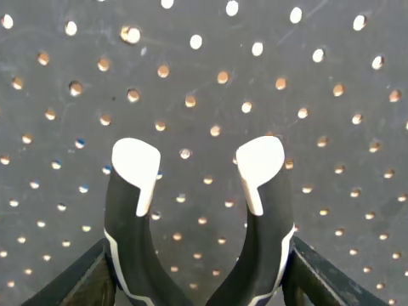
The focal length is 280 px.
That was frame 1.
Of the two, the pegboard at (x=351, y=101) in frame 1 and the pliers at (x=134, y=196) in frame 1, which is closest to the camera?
The pliers

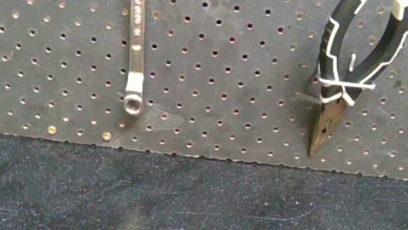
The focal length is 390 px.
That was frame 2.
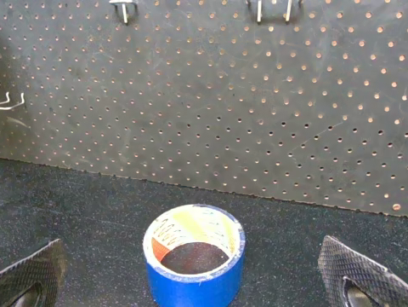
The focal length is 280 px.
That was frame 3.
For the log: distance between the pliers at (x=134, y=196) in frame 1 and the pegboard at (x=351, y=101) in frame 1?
123 millimeters

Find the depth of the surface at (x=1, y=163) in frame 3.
449 millimeters

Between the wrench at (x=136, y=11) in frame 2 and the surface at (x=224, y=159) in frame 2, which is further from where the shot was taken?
The surface at (x=224, y=159) in frame 2

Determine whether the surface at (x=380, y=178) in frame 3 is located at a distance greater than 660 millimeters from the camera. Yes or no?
No

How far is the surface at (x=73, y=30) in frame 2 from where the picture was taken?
327 millimeters

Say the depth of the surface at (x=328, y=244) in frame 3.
95 millimeters

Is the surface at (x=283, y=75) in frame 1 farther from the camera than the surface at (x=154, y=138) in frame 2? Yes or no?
No

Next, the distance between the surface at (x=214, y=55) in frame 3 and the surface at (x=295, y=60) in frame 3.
87 millimeters

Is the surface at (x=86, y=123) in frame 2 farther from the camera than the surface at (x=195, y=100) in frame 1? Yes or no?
Yes

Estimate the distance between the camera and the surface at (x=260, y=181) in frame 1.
77 millimeters

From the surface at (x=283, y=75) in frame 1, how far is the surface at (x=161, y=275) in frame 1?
107 millimeters

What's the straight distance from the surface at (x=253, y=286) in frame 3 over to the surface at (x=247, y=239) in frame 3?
58 millimeters

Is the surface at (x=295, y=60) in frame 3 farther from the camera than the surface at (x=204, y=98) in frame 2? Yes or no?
No

